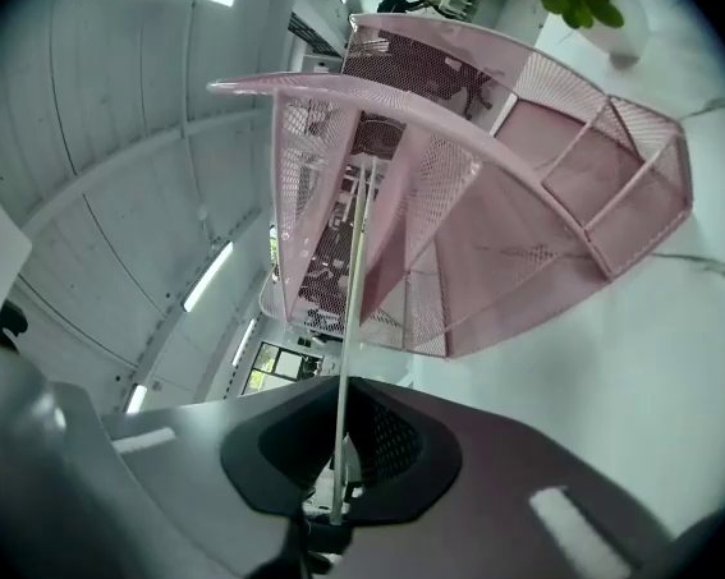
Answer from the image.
Q1. depth check: the point at (188, 243) vs the point at (257, 159), which is farther
A1. The point at (257, 159)

Q2. depth check: the point at (182, 265) vs the point at (229, 221), which is farther
A2. The point at (229, 221)

Q3. depth check: the point at (202, 396) vs the point at (174, 352), which is farther
A3. The point at (202, 396)

Q4. I'd like to know the distance between the point at (257, 226) and the point at (188, 243).
A4. 1.93 metres

Q5. Compute the depth of the point at (257, 226) in camera coordinates.
A5. 3.72 metres

